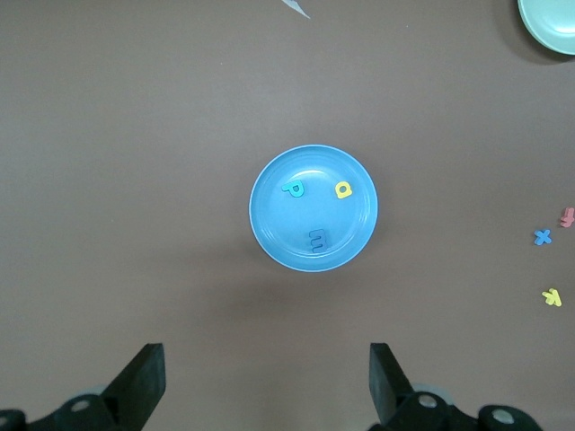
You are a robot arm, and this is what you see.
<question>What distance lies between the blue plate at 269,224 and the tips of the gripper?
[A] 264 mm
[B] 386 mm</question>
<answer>[B]</answer>
